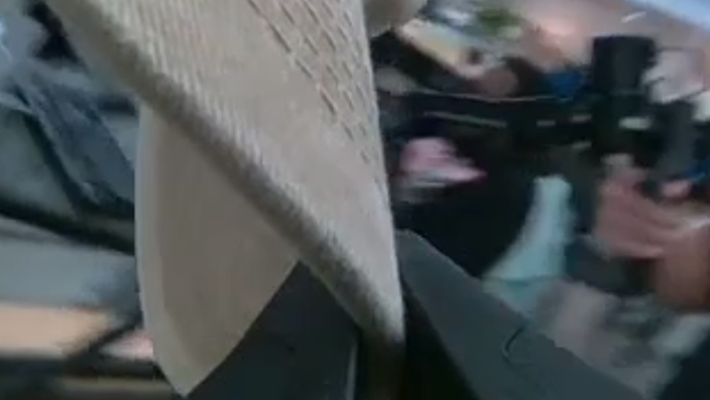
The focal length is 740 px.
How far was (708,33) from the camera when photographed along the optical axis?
419.8cm

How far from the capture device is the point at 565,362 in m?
0.069

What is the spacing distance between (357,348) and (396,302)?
0.010m

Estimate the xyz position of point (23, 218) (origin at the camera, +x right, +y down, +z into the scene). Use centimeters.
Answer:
(-47.3, 2.7, 102.1)

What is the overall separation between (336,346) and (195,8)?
0.127ft

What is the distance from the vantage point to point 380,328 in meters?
0.084

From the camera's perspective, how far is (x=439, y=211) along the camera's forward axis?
1.806 meters

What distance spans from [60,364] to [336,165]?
77.3 centimetres

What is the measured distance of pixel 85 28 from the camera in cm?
6.9

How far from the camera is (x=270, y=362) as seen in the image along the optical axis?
0.224 feet

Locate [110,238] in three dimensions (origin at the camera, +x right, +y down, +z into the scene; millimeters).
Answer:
(-359, 57, 1063)

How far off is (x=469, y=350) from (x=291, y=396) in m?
0.018

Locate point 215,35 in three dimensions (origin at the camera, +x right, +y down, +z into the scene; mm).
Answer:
(-16, -18, 80)

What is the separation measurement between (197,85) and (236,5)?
1.4 cm

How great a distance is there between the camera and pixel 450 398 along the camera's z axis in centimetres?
6.9

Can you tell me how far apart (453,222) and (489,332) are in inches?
69.00

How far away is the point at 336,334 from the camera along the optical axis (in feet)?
0.244

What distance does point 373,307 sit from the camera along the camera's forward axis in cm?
8.5
